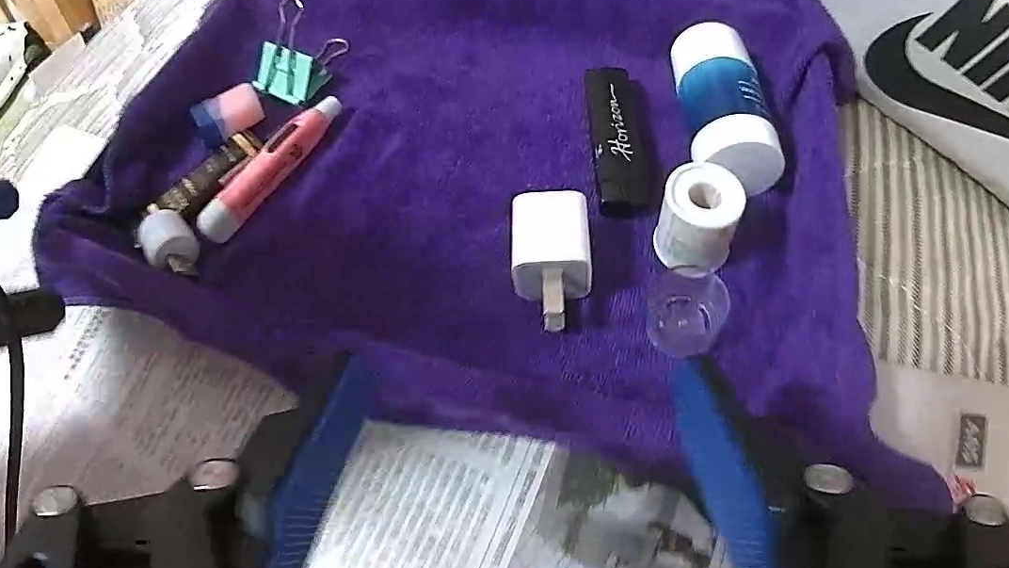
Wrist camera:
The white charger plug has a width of 2.6 cm.
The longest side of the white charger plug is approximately 4.8 cm.
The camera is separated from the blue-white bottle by 21.9 cm.
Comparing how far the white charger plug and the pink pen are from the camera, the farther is the pink pen.
